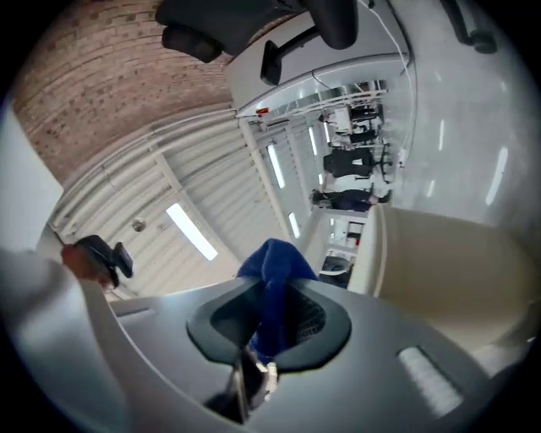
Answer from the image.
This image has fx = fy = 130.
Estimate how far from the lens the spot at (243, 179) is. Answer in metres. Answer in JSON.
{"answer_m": 2.927}

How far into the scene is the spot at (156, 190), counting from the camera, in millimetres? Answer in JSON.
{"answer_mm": 1604}

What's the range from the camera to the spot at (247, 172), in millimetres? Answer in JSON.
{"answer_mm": 2993}

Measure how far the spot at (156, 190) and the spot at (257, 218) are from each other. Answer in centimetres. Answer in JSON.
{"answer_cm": 239.8}

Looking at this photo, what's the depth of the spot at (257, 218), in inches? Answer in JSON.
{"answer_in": 136.4}

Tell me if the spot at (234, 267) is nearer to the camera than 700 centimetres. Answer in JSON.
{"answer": true}

